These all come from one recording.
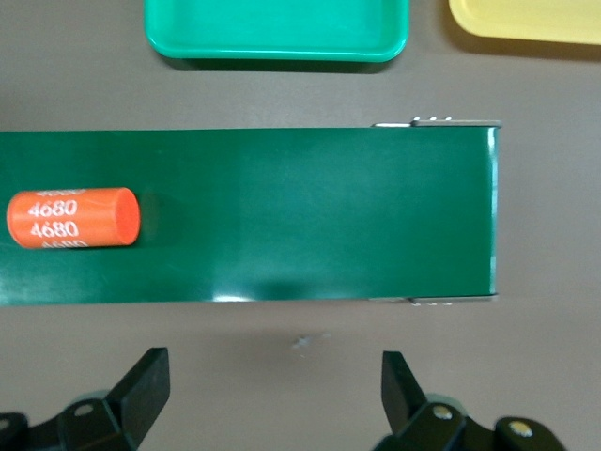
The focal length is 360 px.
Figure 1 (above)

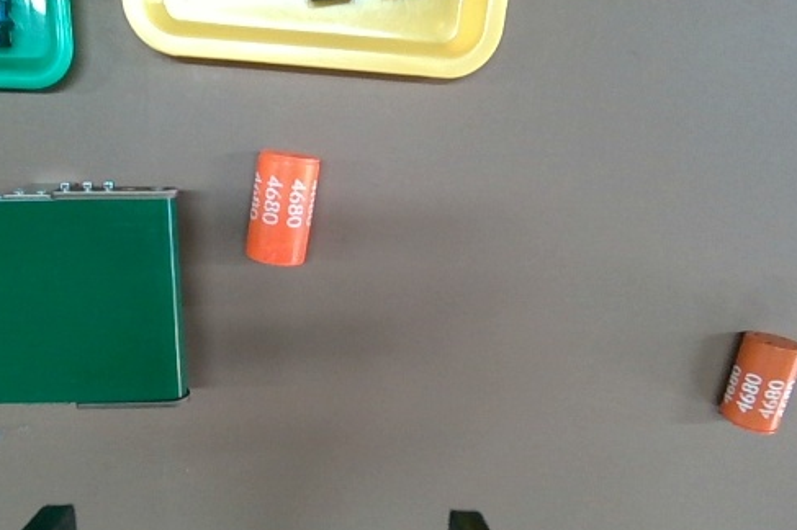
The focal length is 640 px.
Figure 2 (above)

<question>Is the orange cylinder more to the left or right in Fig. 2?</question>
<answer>Right.</answer>
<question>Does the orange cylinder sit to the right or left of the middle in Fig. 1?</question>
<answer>Left.</answer>
